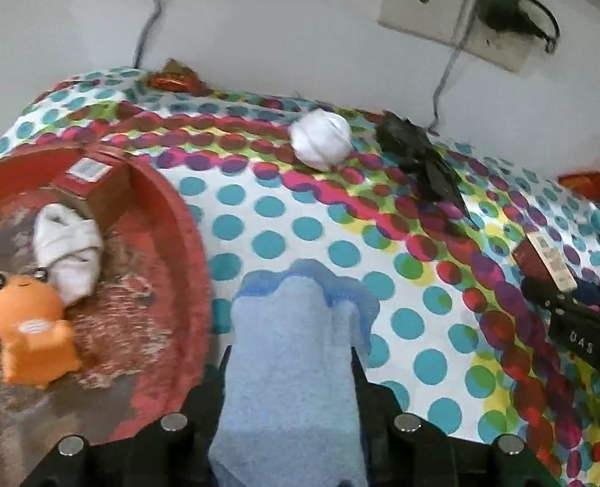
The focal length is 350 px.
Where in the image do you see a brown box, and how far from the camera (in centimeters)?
(96,181), 20.7 centimeters

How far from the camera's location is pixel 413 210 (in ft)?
0.957

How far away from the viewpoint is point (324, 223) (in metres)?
0.268

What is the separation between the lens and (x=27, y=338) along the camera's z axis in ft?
0.422

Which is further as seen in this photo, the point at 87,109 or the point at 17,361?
the point at 87,109

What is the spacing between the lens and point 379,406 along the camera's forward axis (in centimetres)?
8.3

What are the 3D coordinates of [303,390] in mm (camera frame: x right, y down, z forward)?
(1, 36, 80)

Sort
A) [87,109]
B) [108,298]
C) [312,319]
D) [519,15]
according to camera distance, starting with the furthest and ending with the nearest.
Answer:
[87,109] → [519,15] → [108,298] → [312,319]

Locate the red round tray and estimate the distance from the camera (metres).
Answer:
[182,223], 0.200 metres

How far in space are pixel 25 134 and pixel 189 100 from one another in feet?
0.662

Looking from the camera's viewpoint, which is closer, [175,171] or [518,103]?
[175,171]

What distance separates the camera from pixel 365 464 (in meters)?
0.068

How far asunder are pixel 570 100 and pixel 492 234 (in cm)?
22.1

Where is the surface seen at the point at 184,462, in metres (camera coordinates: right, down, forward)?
(-0.026, 0.050, 0.066)

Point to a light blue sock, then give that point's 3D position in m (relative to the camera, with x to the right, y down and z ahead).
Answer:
(296,357), at (-0.001, 0.031, 0.090)

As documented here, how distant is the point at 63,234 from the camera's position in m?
0.186

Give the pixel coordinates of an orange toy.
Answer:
[32,331]

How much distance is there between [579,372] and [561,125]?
0.969ft

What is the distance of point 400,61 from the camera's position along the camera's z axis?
0.334 meters

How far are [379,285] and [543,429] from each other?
16.4cm

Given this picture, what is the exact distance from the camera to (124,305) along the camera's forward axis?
19.9 centimetres
